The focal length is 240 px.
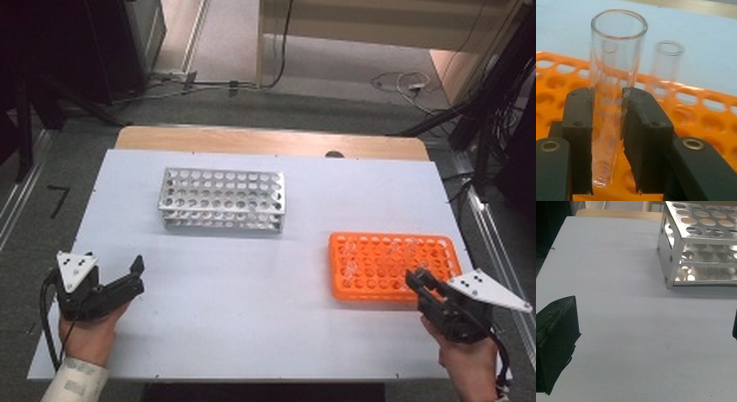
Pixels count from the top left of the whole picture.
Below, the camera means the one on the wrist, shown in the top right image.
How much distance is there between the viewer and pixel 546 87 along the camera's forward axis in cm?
20.3

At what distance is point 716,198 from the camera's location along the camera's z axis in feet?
0.188

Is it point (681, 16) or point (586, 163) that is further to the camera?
point (681, 16)

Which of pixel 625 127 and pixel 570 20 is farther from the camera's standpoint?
pixel 570 20

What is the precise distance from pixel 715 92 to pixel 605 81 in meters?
0.163

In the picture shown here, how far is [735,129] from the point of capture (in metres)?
0.206

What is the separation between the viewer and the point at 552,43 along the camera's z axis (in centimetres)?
32.9

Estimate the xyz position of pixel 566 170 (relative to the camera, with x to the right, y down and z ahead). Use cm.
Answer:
(-1.8, 1.8, 6.1)

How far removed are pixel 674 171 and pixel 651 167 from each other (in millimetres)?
10

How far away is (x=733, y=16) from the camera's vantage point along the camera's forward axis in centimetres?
47.9

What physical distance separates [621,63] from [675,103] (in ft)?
0.447

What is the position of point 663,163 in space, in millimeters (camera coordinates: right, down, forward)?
(9, 21, 84)

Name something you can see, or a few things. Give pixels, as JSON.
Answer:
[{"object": "clear glass test tube", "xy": [610, 89]}]

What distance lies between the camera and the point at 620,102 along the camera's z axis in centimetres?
9.0

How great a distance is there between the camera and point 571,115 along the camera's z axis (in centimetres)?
8.3

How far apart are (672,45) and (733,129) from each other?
0.176 meters

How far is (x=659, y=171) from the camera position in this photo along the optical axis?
0.085m

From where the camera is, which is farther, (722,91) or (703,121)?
(722,91)
